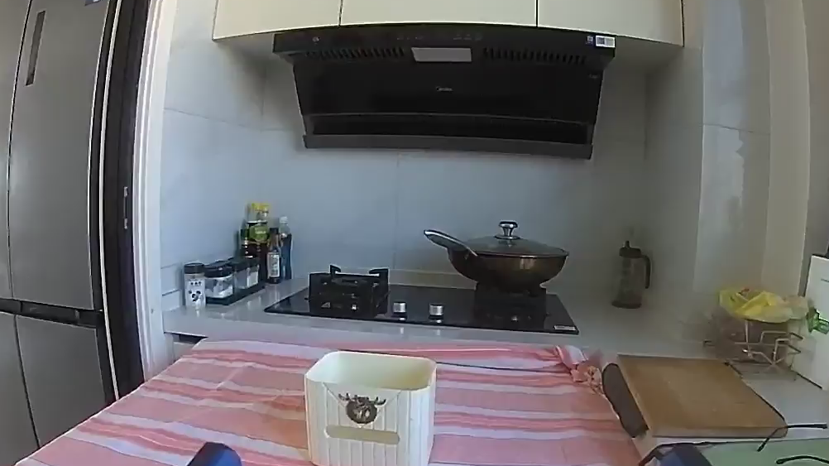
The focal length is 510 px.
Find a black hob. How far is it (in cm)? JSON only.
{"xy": [348, 295], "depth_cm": 133.1}
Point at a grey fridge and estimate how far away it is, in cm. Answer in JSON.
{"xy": [54, 8], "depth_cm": 94.8}
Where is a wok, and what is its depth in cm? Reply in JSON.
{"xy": [505, 262], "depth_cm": 120.8}
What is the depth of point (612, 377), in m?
0.876
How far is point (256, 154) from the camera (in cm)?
158.2
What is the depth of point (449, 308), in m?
1.317
